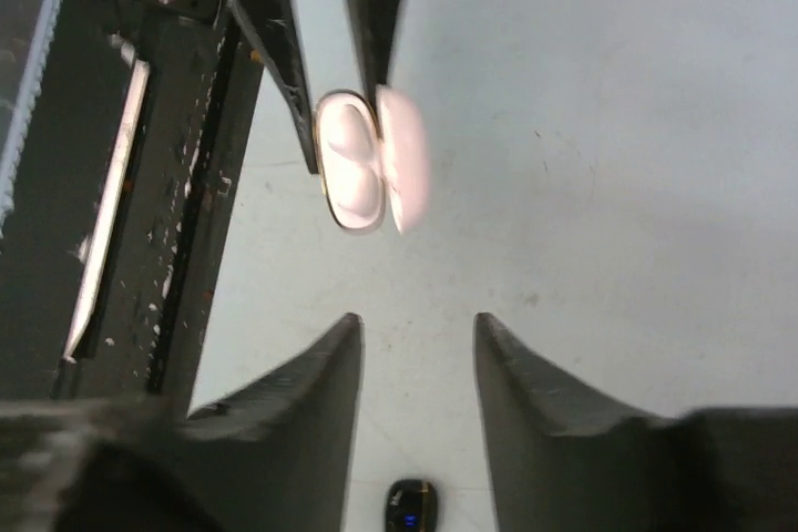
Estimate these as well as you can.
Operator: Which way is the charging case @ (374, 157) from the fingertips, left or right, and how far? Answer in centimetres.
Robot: Left by 1.6 cm
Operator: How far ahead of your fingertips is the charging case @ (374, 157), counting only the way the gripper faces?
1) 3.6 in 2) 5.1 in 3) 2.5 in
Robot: 3
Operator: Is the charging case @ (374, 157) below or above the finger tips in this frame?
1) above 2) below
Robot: 1
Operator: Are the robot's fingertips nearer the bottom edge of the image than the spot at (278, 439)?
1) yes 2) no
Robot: 2
